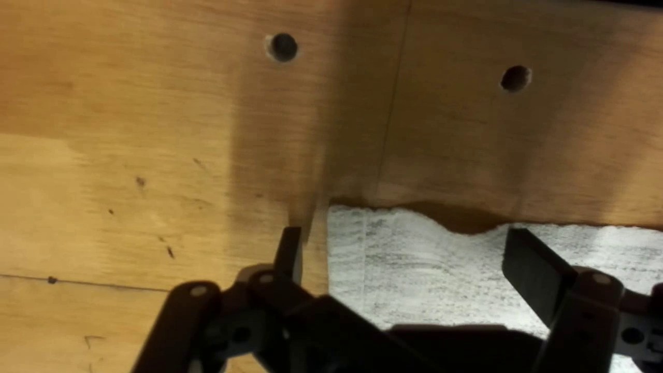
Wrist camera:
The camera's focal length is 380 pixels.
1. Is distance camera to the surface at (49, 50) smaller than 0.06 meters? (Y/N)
N
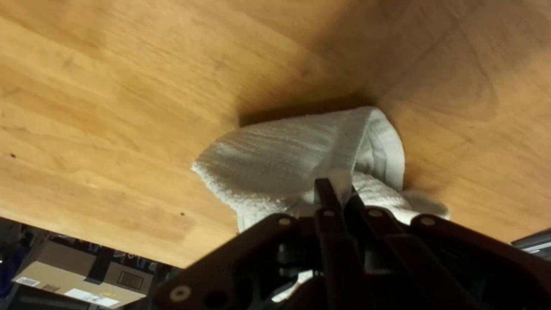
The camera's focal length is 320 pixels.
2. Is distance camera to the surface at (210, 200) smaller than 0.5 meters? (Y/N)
Y
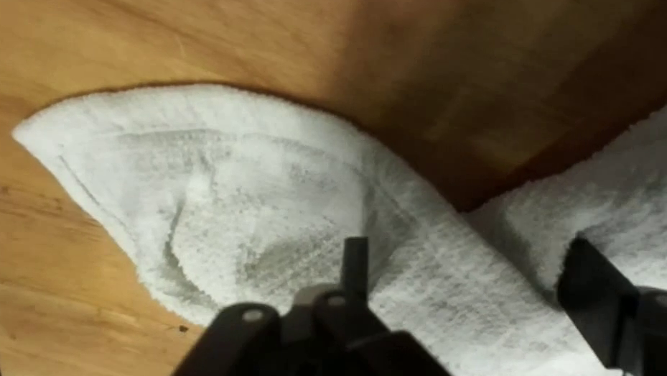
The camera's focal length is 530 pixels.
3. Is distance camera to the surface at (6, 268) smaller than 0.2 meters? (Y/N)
N
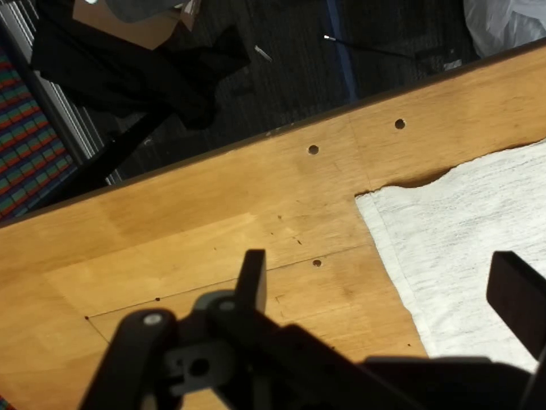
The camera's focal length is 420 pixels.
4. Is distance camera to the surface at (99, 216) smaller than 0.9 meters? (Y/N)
Y
